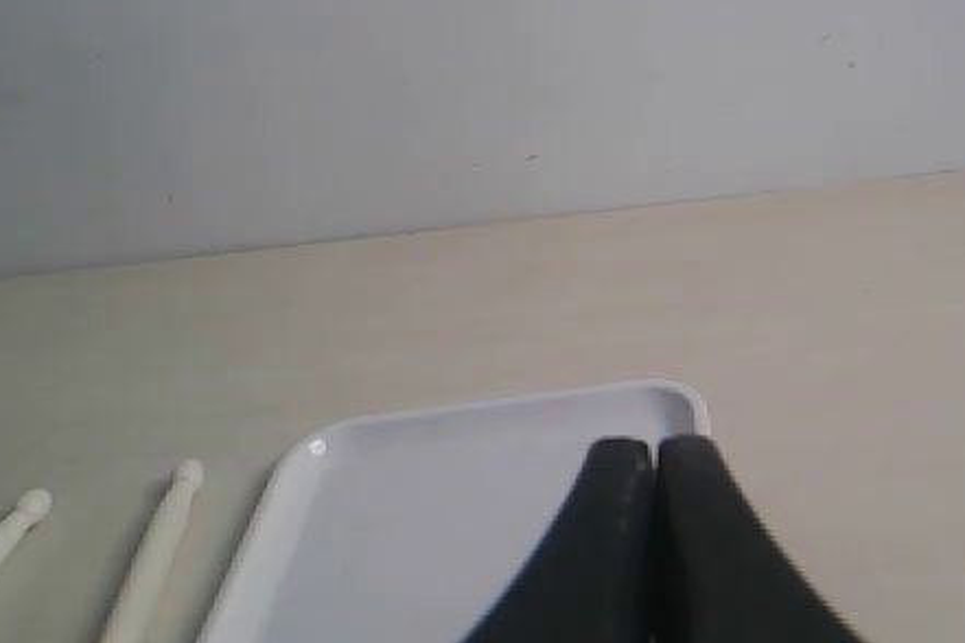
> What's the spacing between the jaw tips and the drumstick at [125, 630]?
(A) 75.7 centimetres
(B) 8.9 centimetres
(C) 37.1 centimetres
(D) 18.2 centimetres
C
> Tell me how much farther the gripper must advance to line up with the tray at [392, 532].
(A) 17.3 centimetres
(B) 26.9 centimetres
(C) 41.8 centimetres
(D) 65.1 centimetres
B
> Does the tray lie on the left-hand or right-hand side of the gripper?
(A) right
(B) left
B
